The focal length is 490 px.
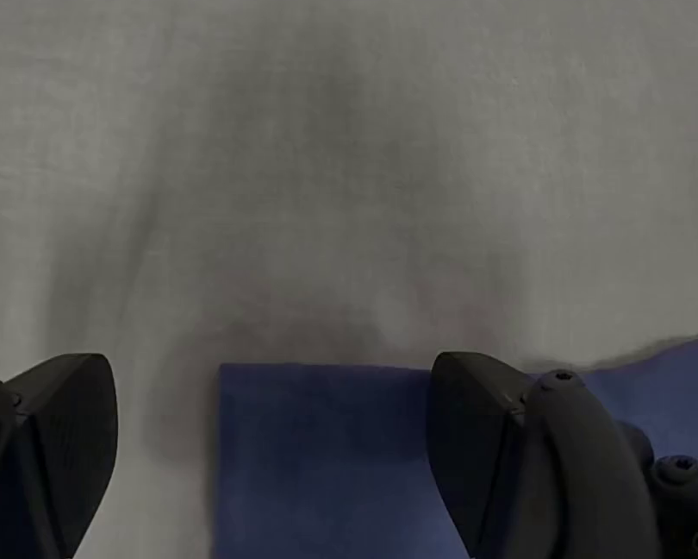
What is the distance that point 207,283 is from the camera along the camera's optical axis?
12.5 centimetres

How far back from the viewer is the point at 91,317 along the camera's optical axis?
119 millimetres

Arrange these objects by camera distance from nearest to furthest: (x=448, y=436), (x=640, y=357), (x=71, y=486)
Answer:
(x=71, y=486) < (x=448, y=436) < (x=640, y=357)

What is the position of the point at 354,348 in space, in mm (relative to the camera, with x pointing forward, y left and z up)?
(128, -2, -18)

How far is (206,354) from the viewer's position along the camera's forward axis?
0.122 m

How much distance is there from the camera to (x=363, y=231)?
13.4 cm

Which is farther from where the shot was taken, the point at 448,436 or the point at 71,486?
the point at 448,436

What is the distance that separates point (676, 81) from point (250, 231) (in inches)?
7.07

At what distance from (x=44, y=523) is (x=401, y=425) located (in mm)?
88

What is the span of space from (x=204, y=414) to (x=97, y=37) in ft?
0.405

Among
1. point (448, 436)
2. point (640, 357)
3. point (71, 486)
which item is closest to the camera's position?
point (71, 486)

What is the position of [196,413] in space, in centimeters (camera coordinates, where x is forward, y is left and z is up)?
(11.9, 3.7, -3.6)

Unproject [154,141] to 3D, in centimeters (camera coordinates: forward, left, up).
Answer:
(12.9, 5.6, 3.8)

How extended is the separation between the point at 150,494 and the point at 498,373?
89 millimetres

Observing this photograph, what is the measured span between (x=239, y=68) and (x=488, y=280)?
0.321 feet

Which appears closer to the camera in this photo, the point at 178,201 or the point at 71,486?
the point at 71,486

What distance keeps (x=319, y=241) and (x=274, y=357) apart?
0.033 m

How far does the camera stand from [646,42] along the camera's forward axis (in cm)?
16.7

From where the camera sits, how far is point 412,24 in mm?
150

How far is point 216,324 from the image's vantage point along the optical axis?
0.124m

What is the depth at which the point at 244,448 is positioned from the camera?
4.67 inches

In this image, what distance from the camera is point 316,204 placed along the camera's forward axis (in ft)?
0.437

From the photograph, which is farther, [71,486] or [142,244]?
[142,244]
